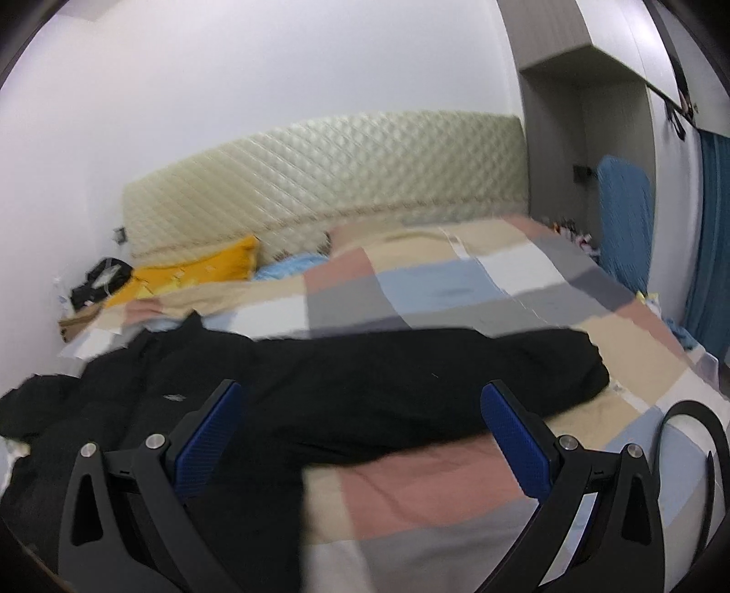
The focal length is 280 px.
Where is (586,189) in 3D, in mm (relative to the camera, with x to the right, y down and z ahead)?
(1065, -524, 934)

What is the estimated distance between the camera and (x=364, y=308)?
1.943 feet

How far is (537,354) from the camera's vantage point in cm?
31.6

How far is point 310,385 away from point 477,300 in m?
0.406

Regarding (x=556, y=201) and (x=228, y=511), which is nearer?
(x=228, y=511)

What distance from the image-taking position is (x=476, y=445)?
0.275 meters

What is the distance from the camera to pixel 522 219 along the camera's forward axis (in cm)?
76.7

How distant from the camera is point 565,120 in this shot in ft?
2.605

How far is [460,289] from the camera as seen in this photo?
1.995 ft

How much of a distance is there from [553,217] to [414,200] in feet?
2.183

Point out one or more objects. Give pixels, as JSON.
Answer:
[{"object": "black strap", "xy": [692, 408]}, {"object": "blue chair", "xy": [624, 215]}]

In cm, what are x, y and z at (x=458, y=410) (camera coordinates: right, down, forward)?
(10.6, 12.0, 27.7)

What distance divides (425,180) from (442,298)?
1.727 ft

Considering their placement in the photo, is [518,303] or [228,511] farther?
[518,303]

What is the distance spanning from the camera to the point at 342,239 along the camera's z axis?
0.878 metres

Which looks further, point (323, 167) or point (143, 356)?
point (323, 167)

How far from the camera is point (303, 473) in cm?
26.0

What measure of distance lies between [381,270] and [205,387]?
47.6cm
